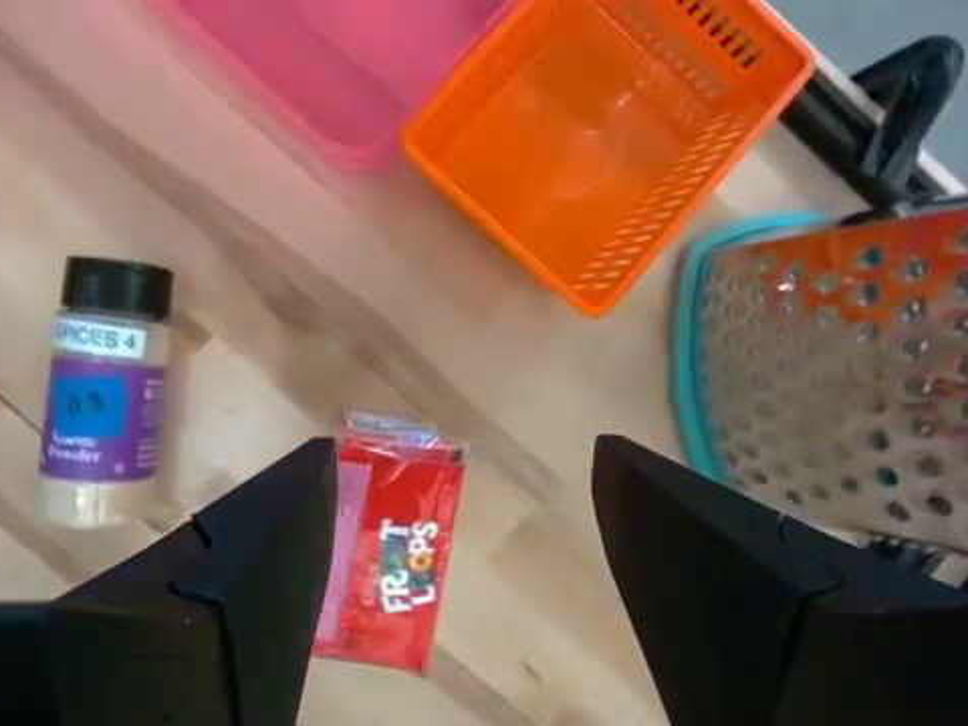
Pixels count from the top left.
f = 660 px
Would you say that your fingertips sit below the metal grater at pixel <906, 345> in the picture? yes
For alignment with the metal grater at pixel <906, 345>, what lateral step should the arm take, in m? right: 0.15
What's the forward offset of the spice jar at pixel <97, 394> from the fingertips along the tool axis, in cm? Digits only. 15
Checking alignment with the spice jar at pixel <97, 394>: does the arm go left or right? left
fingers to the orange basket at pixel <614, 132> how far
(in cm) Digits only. 27
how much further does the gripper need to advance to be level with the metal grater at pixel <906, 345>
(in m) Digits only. 0.10
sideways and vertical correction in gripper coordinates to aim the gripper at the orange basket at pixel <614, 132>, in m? right: 0.09 / up: 0.05
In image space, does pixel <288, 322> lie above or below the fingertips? above
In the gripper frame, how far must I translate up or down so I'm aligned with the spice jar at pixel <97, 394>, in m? down: 0.05
